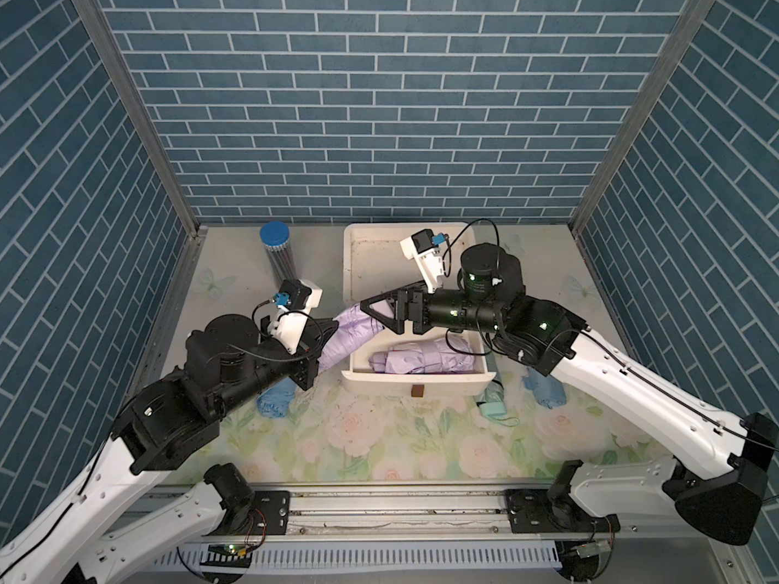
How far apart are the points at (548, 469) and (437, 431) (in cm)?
22.7
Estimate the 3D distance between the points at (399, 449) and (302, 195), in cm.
73.3
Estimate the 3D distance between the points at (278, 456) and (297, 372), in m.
0.386
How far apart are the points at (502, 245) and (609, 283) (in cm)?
30.3
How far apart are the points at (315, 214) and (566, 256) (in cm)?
75.3
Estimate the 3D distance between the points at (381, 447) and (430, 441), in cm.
10.2
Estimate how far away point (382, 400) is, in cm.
89.2
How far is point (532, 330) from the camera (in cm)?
49.0
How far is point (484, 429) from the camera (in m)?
0.857
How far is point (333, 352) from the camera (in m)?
0.610
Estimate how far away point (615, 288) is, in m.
1.098
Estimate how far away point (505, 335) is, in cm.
50.4
